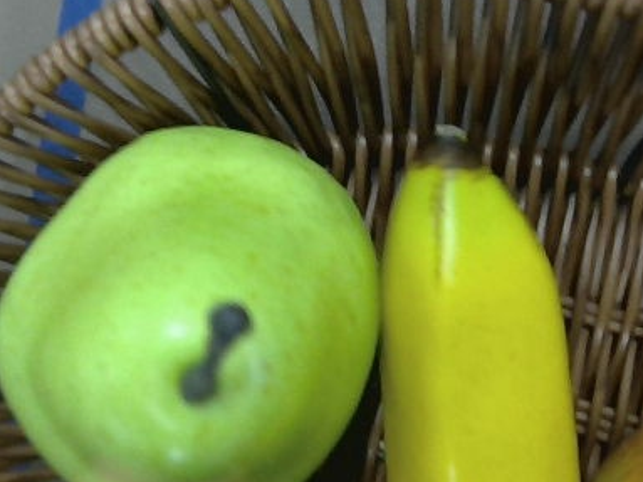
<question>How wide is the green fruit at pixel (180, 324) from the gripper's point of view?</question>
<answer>73 millimeters</answer>
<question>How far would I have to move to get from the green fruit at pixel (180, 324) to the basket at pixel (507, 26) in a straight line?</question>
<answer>85 millimeters</answer>
